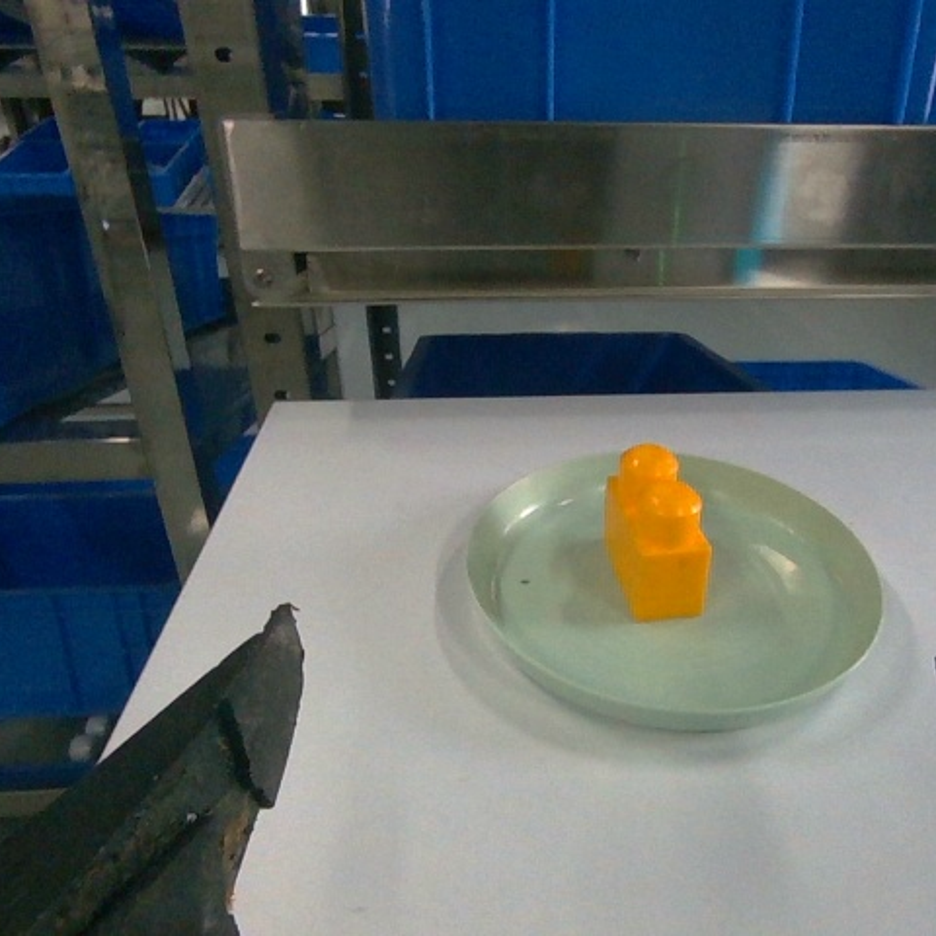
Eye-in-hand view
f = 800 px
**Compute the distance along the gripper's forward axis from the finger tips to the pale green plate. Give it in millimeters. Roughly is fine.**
about 199 mm

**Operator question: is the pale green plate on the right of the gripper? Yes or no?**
yes

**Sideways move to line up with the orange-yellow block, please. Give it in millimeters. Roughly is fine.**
34 mm to the right

